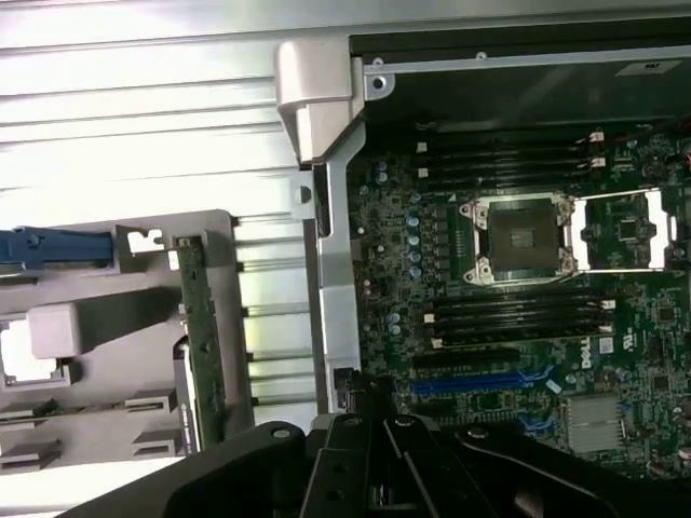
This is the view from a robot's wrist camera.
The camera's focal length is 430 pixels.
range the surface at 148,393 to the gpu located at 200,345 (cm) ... 9.4
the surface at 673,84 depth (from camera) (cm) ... 27.0
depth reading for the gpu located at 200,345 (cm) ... 30.4
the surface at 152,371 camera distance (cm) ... 36.5
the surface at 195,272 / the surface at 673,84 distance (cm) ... 34.3
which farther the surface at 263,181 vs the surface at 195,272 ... surface at 263,181
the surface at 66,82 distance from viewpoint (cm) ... 36.4
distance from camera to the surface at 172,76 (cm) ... 36.4
